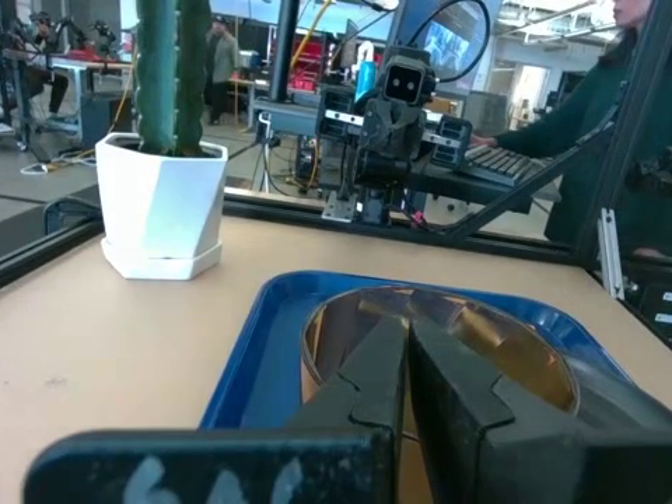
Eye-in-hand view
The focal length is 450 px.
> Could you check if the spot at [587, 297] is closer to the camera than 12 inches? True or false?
False.
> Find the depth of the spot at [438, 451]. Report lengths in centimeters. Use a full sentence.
Looking through the camera, the spot at [438, 451] is about 7.6 centimeters away.
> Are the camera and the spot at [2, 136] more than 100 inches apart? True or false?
True.
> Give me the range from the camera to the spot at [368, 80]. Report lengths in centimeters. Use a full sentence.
In camera coordinates, the spot at [368, 80] has a depth of 60.4 centimeters.
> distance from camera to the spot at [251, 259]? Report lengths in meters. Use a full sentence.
In camera coordinates, the spot at [251, 259] has a depth of 0.623 meters.
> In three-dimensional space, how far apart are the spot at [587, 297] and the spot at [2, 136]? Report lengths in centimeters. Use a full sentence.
A straight line from the spot at [587, 297] to the spot at [2, 136] would be 567.0 centimeters long.
